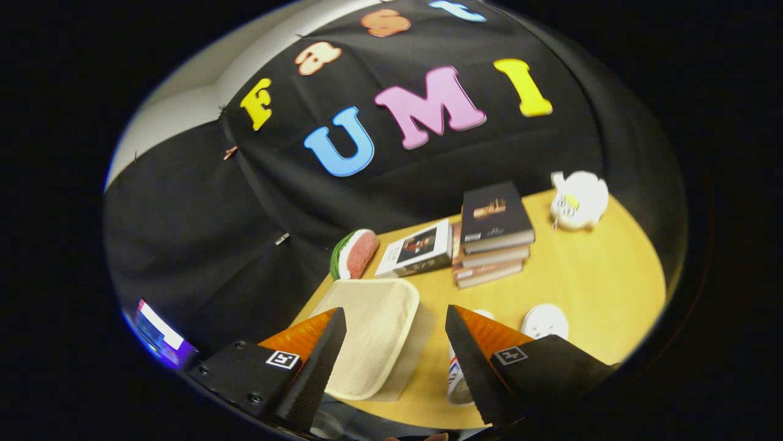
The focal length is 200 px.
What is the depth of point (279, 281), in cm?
103.3
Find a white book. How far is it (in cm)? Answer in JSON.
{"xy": [418, 247], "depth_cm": 62.1}
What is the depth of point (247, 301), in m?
0.819
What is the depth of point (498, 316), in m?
0.348
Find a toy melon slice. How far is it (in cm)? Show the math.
Pixel: (355, 252)
Opposite edges: (336, 245), (368, 264)
Apparent size = √((368 - 336)² + (264 - 245)²) = 37 px
Physical size ≈ 14.5 cm
Depth = focal length · physical size / apparent size = 200 · 14.5 / 37 = 78.4 cm
